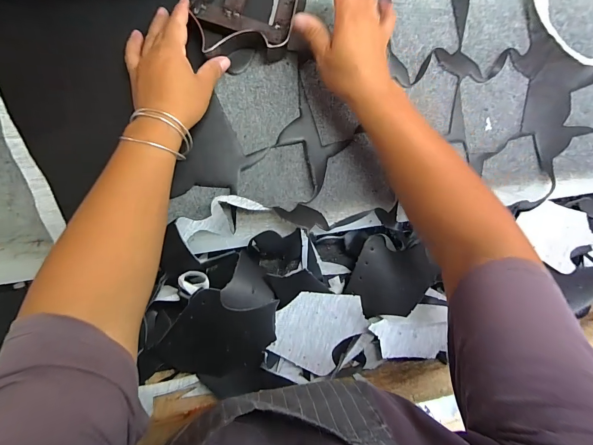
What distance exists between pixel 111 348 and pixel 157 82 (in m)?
0.25

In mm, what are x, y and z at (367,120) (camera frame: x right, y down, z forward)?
(77, -111, 343)

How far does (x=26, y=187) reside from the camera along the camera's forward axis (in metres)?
0.35

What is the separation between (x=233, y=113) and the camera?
0.39 m

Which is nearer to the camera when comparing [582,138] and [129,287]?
[129,287]

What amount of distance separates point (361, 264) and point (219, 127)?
0.25 metres

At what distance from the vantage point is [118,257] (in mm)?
268

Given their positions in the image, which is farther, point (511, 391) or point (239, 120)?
point (239, 120)

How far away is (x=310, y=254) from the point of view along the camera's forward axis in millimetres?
393

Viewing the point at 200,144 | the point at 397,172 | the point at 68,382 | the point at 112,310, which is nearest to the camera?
the point at 68,382

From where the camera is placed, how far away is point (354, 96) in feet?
1.11

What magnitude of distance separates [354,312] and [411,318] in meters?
0.08

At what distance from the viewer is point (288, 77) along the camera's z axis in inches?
15.84

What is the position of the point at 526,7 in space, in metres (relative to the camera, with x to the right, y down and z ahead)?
(0.327, -0.307, 0.450)

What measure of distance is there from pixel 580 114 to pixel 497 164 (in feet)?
0.50

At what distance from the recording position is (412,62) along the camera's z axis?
16.78 inches

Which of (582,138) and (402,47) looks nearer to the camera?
(402,47)

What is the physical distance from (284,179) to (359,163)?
0.334ft

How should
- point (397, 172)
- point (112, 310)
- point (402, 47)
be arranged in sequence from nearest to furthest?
point (112, 310), point (397, 172), point (402, 47)

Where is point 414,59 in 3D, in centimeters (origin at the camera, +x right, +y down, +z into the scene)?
(15.8, -22.0, 42.6)

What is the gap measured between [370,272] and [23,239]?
1.344 feet

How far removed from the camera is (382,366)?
429 millimetres

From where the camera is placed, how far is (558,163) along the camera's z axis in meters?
0.46
